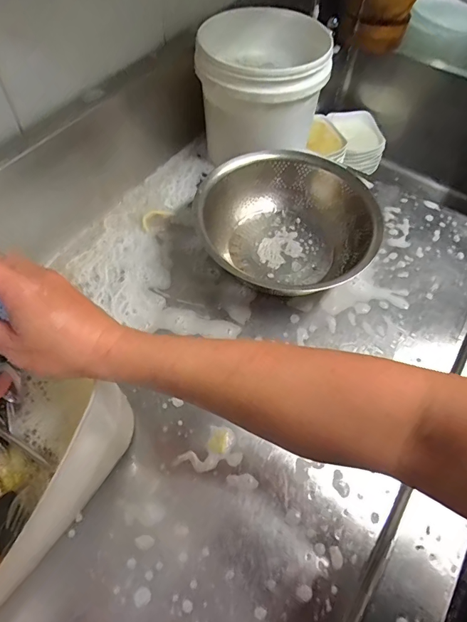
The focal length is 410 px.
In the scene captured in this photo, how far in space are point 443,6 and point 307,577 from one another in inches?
70.86

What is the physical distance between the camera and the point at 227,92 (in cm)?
62.2

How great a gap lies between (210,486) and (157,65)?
26.64 inches

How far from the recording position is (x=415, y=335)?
60.1 centimetres

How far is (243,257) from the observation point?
657 mm

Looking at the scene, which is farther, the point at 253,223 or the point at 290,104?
the point at 253,223

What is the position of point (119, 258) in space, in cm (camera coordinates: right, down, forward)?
(-18.3, -8.4, 65.3)

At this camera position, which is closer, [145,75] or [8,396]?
[8,396]

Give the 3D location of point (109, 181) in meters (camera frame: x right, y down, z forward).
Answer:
(-0.214, -0.223, 0.702)

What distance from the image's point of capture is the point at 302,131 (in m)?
0.709

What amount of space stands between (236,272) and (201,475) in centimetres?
25.7

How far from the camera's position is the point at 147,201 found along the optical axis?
73.2 cm

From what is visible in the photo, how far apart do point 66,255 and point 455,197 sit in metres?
1.070

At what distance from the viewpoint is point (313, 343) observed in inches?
23.73

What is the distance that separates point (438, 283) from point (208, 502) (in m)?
0.488

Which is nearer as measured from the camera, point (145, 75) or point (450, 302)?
point (450, 302)

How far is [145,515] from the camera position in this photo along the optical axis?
1.511ft

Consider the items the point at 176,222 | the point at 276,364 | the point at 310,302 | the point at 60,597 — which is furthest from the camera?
the point at 176,222

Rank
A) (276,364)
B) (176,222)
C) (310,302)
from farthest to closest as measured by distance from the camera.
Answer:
1. (176,222)
2. (310,302)
3. (276,364)

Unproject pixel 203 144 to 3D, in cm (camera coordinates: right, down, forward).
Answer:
(-5.8, -32.6, 79.8)

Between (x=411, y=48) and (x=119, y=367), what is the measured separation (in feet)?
4.538

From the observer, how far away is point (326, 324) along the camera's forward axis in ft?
2.005

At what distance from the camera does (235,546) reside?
44.9 cm
